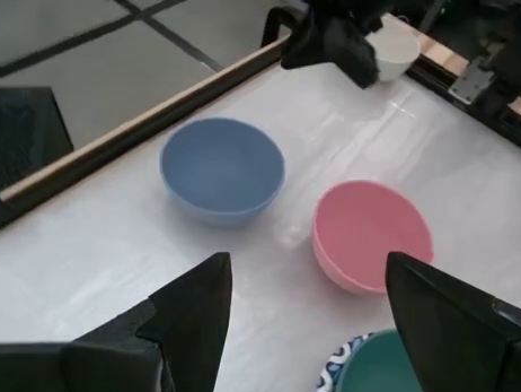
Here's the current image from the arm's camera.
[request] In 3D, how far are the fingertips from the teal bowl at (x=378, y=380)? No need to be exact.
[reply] 33 cm
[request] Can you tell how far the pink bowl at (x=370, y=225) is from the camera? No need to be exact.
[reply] 50 cm
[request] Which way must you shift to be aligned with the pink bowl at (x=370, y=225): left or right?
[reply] right
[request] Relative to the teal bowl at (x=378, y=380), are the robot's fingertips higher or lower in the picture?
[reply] higher
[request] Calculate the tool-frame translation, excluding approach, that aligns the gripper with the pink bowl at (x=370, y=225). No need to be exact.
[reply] 12 cm to the right, then 14 cm down
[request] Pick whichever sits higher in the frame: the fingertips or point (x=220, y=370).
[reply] the fingertips
